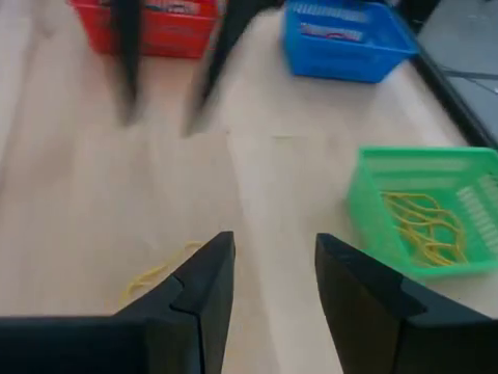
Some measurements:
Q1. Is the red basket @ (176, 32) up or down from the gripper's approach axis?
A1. In gripper coordinates, pointing straight at the red basket @ (176, 32) requires the gripper to move up.

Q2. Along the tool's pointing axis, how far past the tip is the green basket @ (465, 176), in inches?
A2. Around 8.6 inches forward.

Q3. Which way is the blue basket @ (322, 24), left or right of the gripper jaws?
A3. Easy: right.

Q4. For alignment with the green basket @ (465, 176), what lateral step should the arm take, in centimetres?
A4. Estimate: 20.9 centimetres to the right.

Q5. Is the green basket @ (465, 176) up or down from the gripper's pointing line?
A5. Go down.

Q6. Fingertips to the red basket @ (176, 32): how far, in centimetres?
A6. My estimate: 31.7 centimetres.

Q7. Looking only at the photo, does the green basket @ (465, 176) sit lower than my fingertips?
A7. No.

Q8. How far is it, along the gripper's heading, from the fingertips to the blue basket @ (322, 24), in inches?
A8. The blue basket @ (322, 24): 16.6 inches.

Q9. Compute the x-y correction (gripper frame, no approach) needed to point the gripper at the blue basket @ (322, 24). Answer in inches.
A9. You'd move 3.8 inches to the right and 4.2 inches up.

